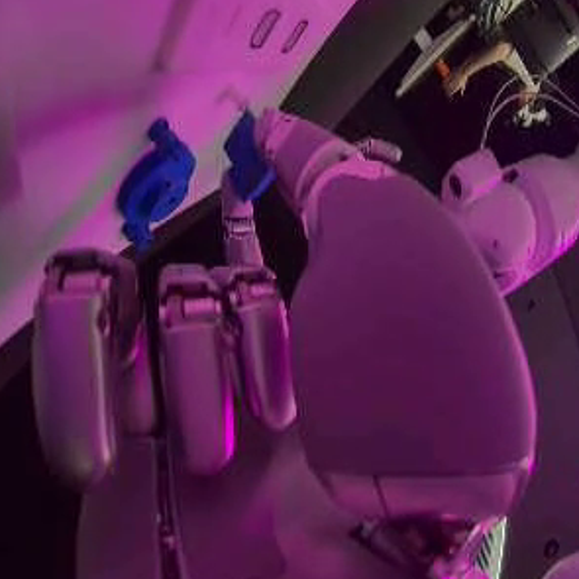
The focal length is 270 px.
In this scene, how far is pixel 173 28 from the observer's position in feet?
0.259

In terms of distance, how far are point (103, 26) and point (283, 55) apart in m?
0.130

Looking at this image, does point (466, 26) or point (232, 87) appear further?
point (466, 26)

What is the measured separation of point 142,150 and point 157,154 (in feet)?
0.035

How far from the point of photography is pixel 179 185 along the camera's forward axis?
0.167 m

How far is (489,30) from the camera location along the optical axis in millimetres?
812

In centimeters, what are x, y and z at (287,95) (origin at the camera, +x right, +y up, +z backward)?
(-0.3, 15.8, -23.8)

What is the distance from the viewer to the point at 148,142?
133mm

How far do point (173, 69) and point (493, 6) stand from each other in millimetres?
1482

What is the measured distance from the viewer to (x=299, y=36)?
0.145 meters

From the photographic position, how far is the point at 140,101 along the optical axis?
0.101 meters

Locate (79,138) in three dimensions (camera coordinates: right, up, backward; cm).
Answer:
(-9.4, 4.9, -8.6)

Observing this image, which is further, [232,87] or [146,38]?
[232,87]

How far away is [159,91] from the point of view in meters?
0.107

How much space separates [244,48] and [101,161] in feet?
0.301

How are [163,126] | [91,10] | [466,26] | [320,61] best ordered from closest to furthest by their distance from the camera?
[91,10], [163,126], [320,61], [466,26]

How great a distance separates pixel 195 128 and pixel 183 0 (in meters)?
0.095

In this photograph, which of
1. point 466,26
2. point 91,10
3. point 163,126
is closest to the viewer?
point 91,10

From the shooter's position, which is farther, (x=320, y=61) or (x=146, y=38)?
(x=320, y=61)

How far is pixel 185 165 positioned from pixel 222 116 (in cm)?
4.5

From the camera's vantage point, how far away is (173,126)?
0.461 ft

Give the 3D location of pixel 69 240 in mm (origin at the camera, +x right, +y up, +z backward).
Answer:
(-140, 19, -134)

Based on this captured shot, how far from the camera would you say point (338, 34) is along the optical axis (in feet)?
0.656
